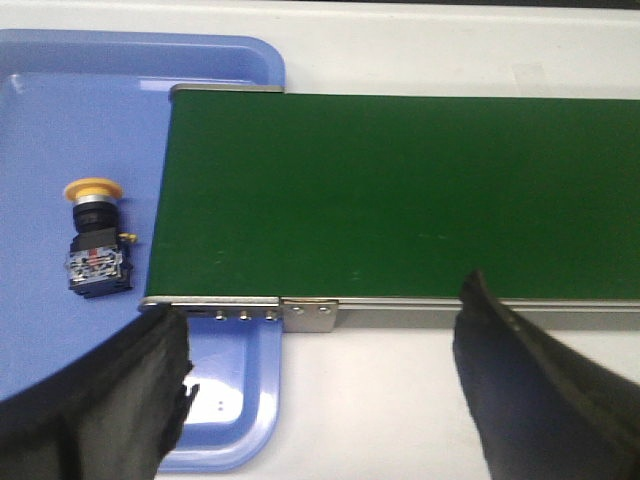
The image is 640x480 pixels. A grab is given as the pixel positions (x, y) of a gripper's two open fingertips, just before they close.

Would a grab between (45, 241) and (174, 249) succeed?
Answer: No

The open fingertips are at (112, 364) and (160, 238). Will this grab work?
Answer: No

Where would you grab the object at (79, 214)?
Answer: [[84, 305], [130, 190]]

